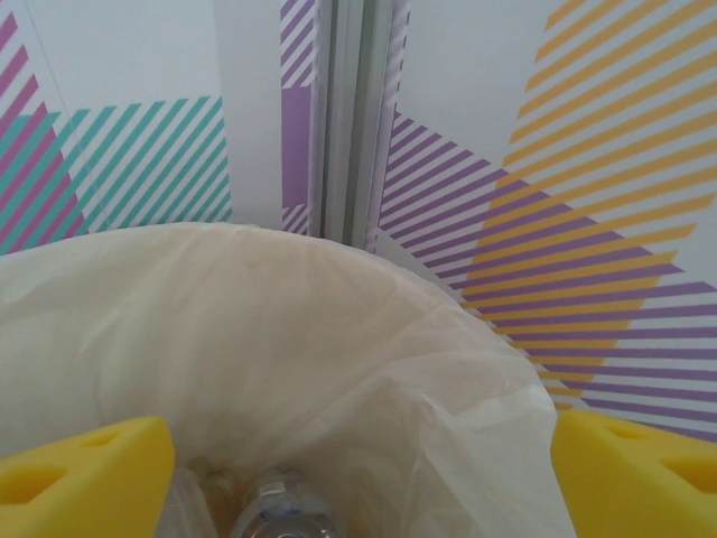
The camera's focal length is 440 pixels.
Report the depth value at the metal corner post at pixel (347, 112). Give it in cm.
27.8 centimetres.
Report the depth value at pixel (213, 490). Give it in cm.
30.3 centimetres.
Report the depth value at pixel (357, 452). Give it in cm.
24.7 centimetres.
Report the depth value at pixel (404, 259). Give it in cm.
31.6 centimetres.
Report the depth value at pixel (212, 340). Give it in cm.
26.0 centimetres.
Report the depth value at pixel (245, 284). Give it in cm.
23.8 centimetres.
